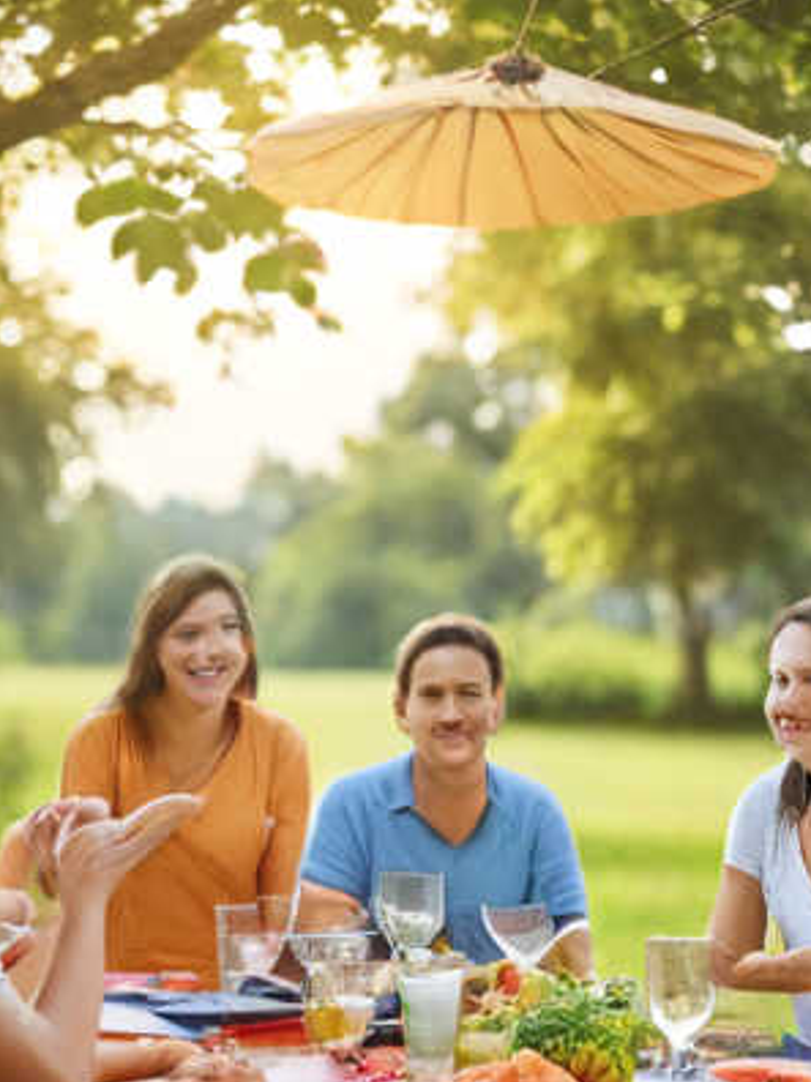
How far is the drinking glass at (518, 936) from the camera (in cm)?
285.7
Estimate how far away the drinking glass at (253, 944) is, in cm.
286.7
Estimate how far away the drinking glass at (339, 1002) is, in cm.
262.9
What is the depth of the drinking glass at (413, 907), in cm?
297.9
